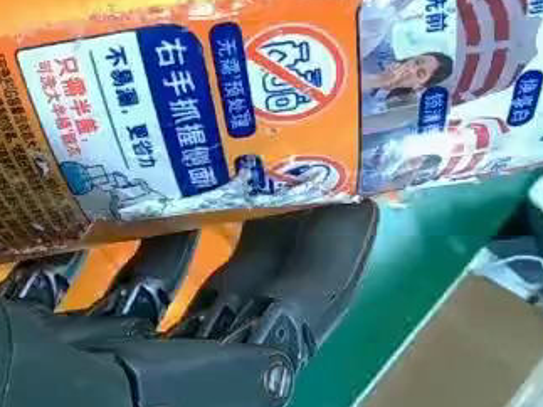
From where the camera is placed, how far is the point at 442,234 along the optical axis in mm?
739

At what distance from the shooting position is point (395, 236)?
674 millimetres

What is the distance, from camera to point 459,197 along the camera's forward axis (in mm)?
724

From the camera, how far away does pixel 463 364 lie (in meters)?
0.789

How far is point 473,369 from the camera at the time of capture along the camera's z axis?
783 millimetres
